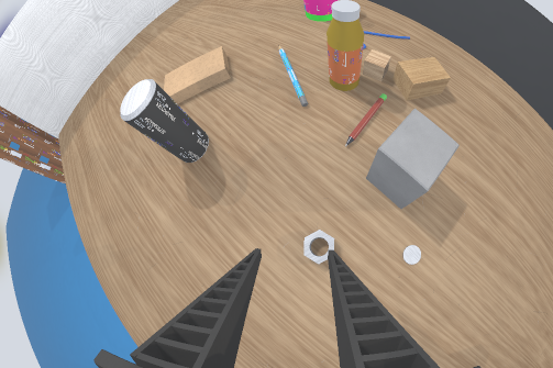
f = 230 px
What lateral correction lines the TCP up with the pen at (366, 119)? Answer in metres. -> right 0.083
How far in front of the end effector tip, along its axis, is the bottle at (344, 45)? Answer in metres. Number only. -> 0.144
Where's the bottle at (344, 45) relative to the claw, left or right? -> right
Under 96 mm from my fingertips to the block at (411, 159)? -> no
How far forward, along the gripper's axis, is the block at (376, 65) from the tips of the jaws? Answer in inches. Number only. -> 7.9
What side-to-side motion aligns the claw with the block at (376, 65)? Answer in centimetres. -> right 10.3
